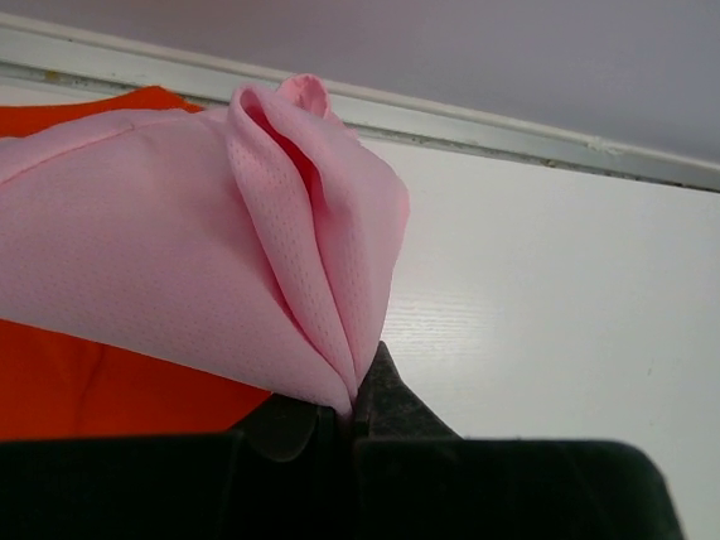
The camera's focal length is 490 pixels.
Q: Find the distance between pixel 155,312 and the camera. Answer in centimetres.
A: That's 11.1 cm.
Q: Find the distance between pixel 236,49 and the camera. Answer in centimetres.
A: That's 33.0 cm.
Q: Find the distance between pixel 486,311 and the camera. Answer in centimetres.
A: That's 39.7 cm.
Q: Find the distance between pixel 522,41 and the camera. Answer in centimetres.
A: That's 32.1 cm.
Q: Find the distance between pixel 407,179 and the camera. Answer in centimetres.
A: That's 37.7 cm.
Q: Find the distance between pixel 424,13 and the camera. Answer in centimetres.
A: That's 29.4 cm.
